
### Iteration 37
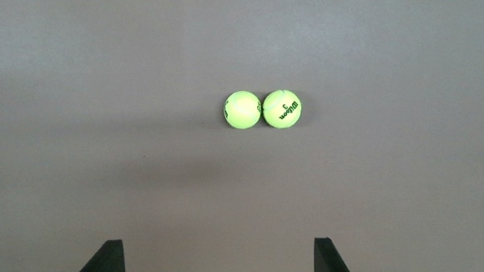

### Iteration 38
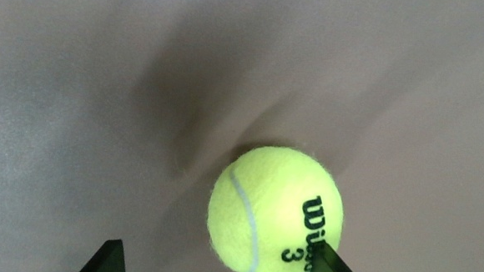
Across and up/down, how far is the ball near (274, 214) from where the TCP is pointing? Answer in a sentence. I'd say 25 millimeters right and 27 millimeters up.
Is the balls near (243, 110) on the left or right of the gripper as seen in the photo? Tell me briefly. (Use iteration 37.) Right!
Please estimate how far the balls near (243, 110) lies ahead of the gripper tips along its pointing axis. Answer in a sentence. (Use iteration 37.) The balls near (243, 110) are 401 millimeters ahead.
